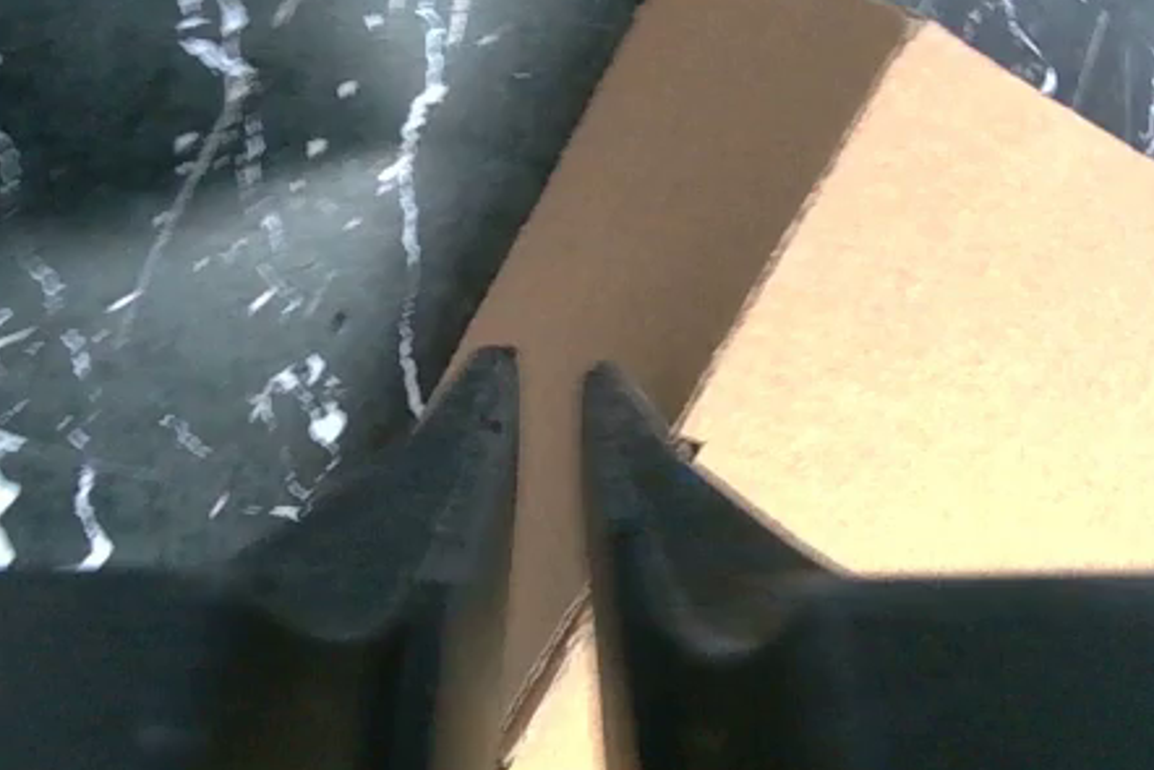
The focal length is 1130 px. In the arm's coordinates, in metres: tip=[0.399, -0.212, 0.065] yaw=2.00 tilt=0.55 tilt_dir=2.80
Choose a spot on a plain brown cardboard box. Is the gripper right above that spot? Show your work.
Plain brown cardboard box: at (985, 351)
Going straight down, the gripper lands at: (429, 221)
Offset right in the picture ≈ 0.062 m
Offset up in the picture ≈ -0.002 m
Picture right, in the arm's axes = (cos(yaw), sin(yaw)) = (cos(2.00), sin(2.00)) = (-0.416, 0.909)
Picture up, in the arm's axes = (-sin(yaw), cos(yaw)) = (-0.909, -0.416)
Move = offset right × picture right + offset up × picture up = 0.062 × (-0.416, 0.909) + (-0.002) × (-0.909, -0.416) = (-0.024, 0.057) m
Goal = tip + move = (0.399, -0.212) + (-0.024, 0.057) = (0.375, -0.155) m
Length of the move = √((-0.024)² + 0.057²) = 0.062 m
Lined up (within 0.02 m)? 0.062 ≥ 0.02, so no
